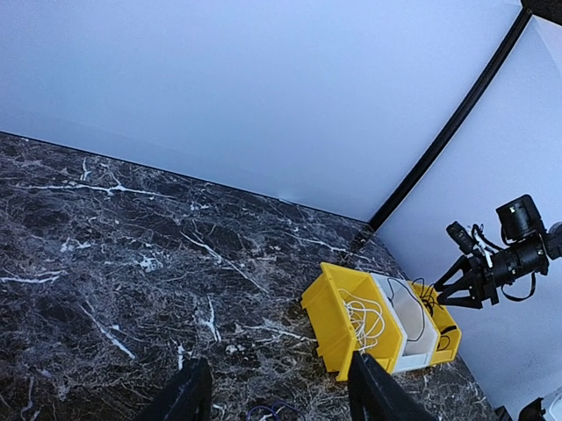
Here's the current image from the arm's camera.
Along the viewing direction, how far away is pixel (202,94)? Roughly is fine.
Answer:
About 53 cm.
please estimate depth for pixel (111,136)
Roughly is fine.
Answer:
About 51 cm.
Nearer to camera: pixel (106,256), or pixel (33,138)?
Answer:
Pixel (106,256).
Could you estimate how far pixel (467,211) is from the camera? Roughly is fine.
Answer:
About 75 cm.
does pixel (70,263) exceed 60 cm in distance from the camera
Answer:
Nope.
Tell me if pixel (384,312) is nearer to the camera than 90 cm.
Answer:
Yep.
